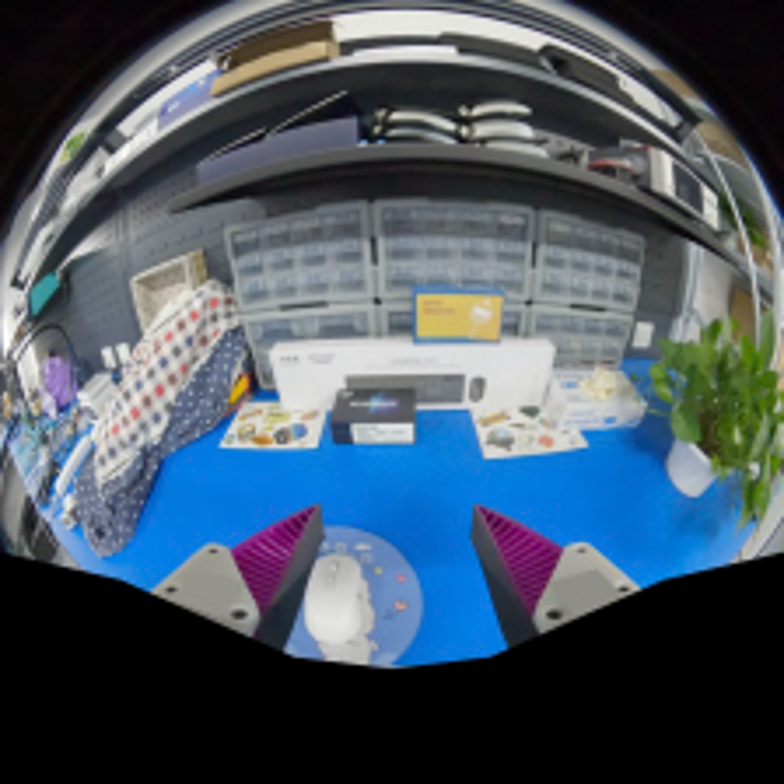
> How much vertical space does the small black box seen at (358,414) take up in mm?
Its top is 54 mm up.
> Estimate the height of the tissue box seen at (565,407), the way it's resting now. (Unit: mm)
I'd say 70 mm.
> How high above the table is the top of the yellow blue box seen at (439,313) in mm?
Its top is 228 mm up.
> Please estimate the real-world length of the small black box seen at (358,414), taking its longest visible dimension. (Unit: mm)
Looks like 135 mm.
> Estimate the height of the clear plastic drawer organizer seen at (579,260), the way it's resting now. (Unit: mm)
It stands 363 mm high.
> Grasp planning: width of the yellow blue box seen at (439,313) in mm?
Close to 88 mm.
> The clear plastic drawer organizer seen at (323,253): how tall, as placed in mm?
Its top is 367 mm up.
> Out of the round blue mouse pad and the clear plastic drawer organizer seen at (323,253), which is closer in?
Closer: the round blue mouse pad
